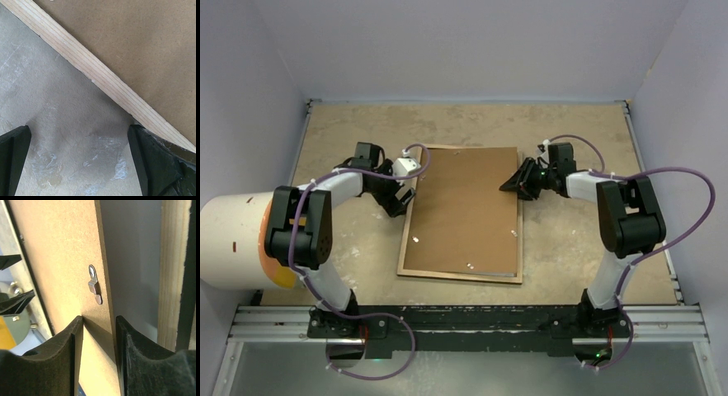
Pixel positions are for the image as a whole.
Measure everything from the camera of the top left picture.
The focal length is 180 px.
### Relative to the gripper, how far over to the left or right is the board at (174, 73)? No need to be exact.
Looks like 7cm to the right.

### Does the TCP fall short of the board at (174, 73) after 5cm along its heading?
No.

